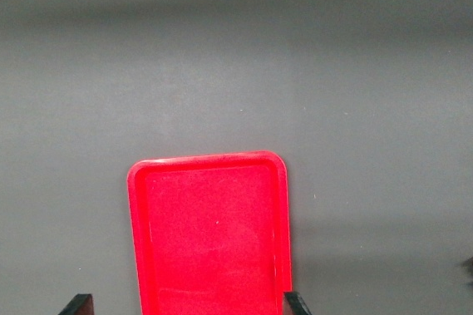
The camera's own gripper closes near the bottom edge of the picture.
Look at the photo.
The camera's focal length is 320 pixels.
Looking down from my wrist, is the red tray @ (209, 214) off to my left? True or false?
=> False
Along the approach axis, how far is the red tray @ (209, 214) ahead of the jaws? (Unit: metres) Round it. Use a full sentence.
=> Along where the gripper points, the separation between its tips and the red tray @ (209, 214) is 0.40 m.
